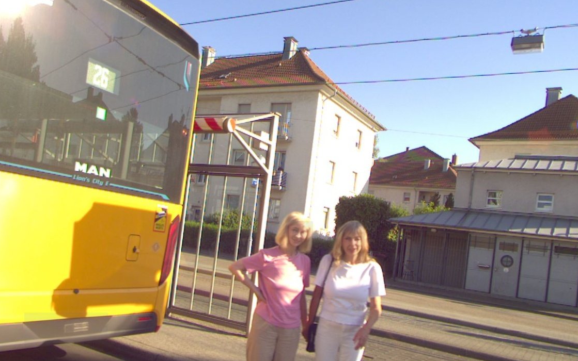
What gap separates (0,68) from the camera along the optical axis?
10.5 ft

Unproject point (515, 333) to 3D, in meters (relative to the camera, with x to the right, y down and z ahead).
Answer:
(4.93, 3.22, 11.19)

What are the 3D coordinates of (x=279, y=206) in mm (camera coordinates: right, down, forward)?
(-633, 1574, 31249)

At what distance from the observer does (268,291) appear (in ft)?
11.5

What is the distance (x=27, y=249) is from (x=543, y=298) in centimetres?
2081

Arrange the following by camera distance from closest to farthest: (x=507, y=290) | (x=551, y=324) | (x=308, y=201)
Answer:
(x=551, y=324) < (x=507, y=290) < (x=308, y=201)

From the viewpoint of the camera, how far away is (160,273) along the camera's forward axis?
4592mm

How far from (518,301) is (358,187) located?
59.1 ft

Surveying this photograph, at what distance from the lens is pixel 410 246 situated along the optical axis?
24755 mm

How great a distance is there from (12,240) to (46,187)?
16.8 inches

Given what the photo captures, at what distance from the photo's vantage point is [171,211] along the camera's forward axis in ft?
15.4

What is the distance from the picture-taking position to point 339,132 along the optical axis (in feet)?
111

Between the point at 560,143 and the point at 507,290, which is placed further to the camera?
the point at 560,143

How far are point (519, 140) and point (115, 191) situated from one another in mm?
38264

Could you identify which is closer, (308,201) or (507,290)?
(507,290)

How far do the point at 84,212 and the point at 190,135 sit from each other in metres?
1.42

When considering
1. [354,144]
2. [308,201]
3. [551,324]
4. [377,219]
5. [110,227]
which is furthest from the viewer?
[354,144]

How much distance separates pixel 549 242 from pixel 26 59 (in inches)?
825

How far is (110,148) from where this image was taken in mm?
3990

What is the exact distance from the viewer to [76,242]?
3768mm

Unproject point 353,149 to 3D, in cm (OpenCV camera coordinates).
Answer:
(447, -205, 3626)

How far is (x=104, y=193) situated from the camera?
13.0 ft

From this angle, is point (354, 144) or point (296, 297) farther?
point (354, 144)
